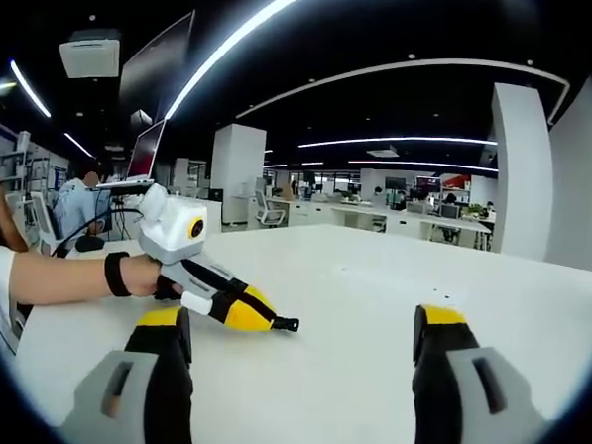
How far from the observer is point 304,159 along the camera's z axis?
4.650 metres

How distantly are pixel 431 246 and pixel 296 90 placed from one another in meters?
3.036

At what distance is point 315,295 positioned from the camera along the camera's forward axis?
31.7cm

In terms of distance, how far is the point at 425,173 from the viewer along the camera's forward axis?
4.163 meters

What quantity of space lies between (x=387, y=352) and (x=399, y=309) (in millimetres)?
102

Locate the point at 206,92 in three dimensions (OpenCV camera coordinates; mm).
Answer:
(-1571, -2252, 2925)

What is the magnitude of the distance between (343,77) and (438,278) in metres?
2.862

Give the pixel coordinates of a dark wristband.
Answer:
[114, 275]

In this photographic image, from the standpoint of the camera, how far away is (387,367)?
6.26 inches

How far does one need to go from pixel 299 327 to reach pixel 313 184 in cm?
443.8

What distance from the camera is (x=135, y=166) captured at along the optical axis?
685 millimetres

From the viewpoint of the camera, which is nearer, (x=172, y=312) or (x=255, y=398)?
(x=172, y=312)

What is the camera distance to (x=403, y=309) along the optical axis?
26.6cm

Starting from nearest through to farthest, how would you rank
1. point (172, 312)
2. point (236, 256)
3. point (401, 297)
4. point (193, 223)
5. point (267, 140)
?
1. point (172, 312)
2. point (193, 223)
3. point (401, 297)
4. point (236, 256)
5. point (267, 140)

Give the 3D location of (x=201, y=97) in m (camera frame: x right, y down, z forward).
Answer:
(-1.730, -2.262, 3.067)

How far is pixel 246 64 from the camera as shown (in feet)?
7.302

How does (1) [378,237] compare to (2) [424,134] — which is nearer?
(1) [378,237]

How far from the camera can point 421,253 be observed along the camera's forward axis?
602mm
